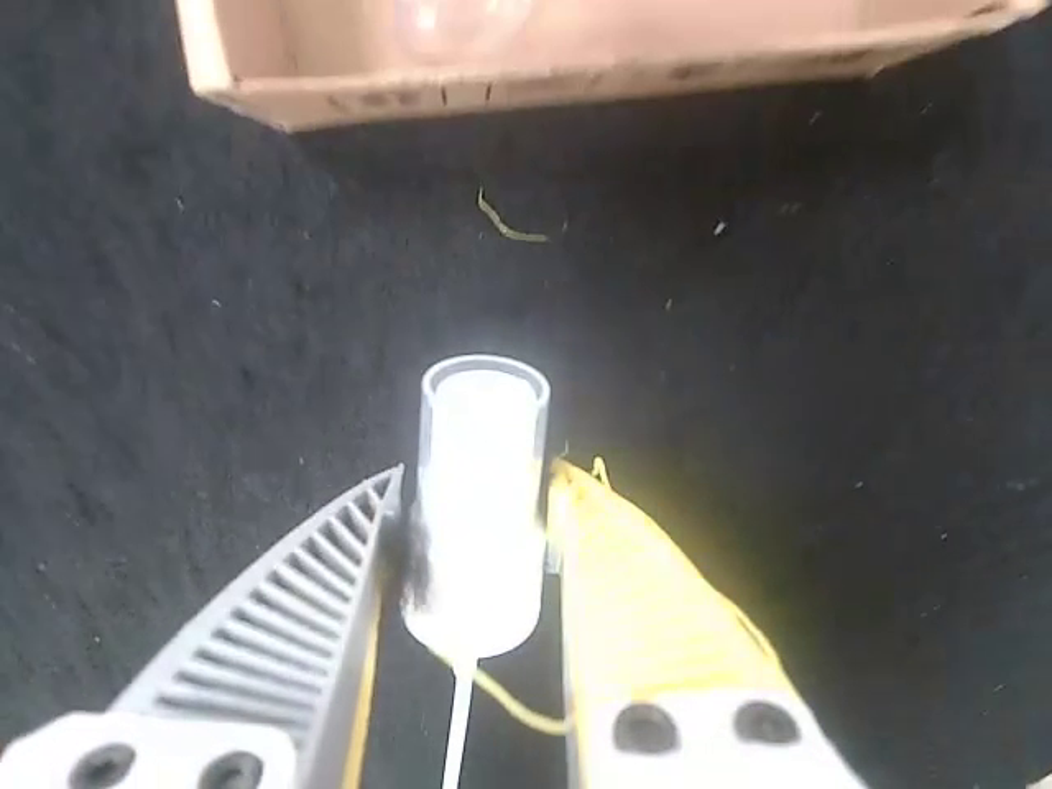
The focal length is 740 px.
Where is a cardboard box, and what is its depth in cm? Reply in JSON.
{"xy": [543, 74], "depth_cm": 16.3}
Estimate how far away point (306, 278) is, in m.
0.204
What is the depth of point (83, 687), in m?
0.222
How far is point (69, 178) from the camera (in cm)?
19.8
